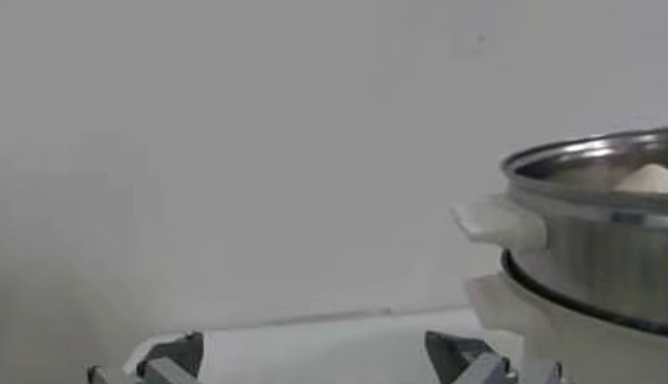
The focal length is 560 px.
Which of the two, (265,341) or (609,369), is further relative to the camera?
(265,341)

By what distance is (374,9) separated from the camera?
0.667 meters

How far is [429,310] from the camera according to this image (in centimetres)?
72.9

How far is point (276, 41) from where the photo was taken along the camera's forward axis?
2.199 feet

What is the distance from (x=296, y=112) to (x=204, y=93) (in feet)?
0.382

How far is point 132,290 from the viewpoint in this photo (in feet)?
2.377

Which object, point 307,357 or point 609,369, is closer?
point 609,369

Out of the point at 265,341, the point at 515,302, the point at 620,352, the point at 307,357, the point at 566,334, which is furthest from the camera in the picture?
the point at 265,341

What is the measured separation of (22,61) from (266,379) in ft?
1.607

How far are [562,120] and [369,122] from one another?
9.11 inches

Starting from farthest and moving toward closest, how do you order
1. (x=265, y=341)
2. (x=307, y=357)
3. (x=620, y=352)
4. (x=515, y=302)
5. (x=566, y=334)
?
(x=265, y=341) → (x=307, y=357) → (x=515, y=302) → (x=566, y=334) → (x=620, y=352)

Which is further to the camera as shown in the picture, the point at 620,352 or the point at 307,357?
the point at 307,357

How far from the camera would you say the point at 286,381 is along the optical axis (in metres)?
0.577

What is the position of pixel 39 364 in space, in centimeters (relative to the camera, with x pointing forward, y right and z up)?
(74.3, -42.0, -24.5)

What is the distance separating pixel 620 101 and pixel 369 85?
29.7 cm

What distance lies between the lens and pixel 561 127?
2.293 feet

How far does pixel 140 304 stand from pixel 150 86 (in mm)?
289

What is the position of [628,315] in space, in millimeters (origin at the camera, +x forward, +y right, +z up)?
(308, 156, -66)

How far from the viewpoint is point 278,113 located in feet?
2.251

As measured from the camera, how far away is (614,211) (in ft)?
0.996

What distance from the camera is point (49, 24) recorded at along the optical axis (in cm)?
65.9

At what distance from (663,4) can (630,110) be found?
12.1cm

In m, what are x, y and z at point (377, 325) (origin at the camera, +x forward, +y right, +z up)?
(0.696, 0.053, -0.167)
